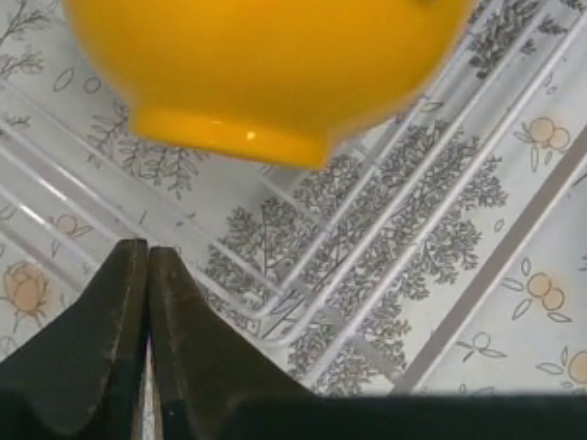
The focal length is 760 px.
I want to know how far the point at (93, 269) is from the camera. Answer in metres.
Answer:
0.290
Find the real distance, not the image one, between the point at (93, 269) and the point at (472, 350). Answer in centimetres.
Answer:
15.2
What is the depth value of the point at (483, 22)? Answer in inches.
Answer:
12.2
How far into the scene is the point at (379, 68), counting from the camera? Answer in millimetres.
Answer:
166
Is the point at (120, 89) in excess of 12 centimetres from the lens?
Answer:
Yes
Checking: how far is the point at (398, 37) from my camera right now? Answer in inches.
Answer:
6.4
